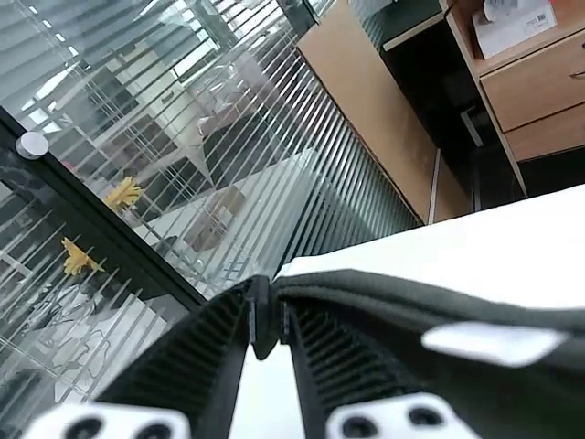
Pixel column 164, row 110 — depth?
It's roughly 36.6 inches from the lens.
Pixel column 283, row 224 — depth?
It's roughly 45.9 inches from the lens.
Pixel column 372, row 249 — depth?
It's roughly 27.4 inches from the lens.
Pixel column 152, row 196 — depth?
It's roughly 32.9 inches from the lens.
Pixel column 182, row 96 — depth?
It's roughly 38.9 inches from the lens.
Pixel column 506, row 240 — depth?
It's roughly 21.2 inches from the lens.
